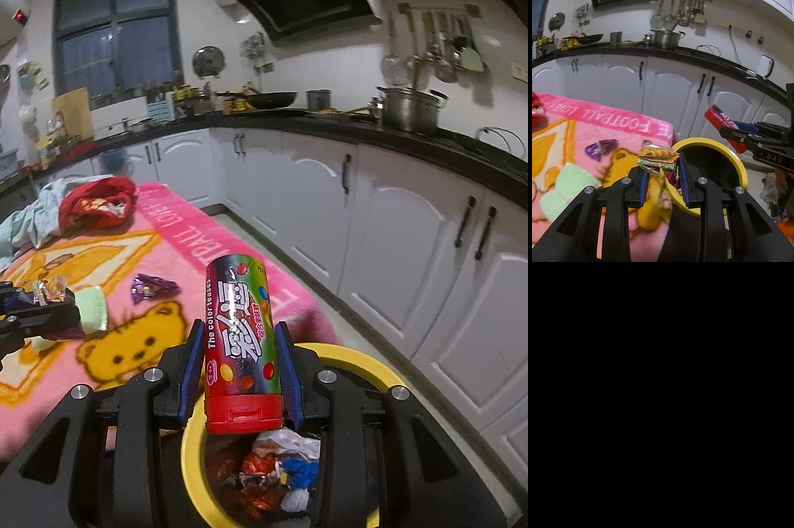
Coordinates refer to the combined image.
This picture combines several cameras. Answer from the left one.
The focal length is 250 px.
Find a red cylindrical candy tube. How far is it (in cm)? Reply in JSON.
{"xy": [240, 345], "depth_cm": 10.2}
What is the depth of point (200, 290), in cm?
34.6
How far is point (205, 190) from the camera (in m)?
1.727
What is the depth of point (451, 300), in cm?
45.8
